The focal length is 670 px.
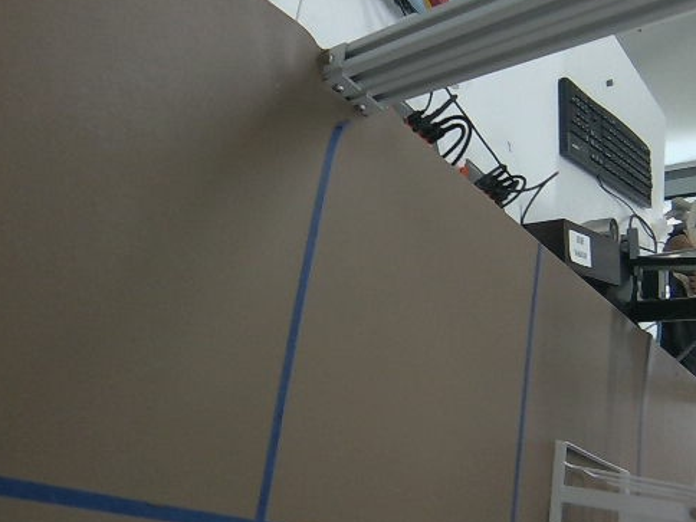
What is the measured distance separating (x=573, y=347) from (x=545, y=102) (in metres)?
0.472

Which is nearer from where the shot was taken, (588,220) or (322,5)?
(322,5)

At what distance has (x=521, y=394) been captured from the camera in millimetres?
819

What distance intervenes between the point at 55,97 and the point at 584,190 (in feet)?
3.576

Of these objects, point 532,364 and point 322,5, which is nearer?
point 322,5

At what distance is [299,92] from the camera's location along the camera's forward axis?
1.878 feet

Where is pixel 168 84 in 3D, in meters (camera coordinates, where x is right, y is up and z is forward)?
(-0.127, 0.125, 0.471)

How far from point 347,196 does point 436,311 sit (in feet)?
0.560

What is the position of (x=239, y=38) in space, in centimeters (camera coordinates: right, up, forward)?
(-8.5, 17.5, 52.7)

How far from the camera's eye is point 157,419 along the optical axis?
1.437 feet

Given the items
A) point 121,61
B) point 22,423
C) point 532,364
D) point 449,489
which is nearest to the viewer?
point 22,423

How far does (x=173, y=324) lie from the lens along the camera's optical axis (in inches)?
17.92

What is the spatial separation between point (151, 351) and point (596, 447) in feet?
2.460

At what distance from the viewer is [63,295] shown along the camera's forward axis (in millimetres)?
397

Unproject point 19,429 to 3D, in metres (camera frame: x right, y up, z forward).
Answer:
(-0.188, -0.096, 0.369)

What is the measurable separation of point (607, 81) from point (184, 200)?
1.221m

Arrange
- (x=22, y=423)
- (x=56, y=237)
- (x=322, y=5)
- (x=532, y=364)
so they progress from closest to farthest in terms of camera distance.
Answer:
1. (x=22, y=423)
2. (x=56, y=237)
3. (x=322, y=5)
4. (x=532, y=364)

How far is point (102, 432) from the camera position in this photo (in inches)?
16.05

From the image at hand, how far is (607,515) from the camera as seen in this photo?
0.975 metres

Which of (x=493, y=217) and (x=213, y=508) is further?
(x=493, y=217)

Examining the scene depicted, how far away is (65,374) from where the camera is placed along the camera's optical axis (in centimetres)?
39.3

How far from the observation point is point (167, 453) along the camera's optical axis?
441mm

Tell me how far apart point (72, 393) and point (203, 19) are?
288mm
